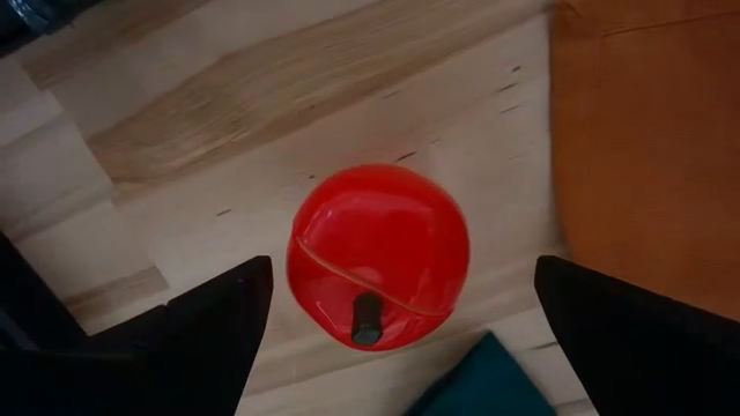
What's the horizontal offset of the short dark stem from the tool tip in this view?
1.1 cm left
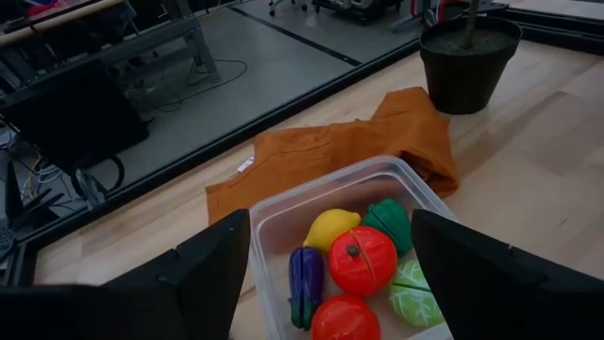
What's the horizontal offset of the produce at pixel (361, 262) from the tool tip in this view?
A. 3.6 cm left
B. 3.6 cm right
B.
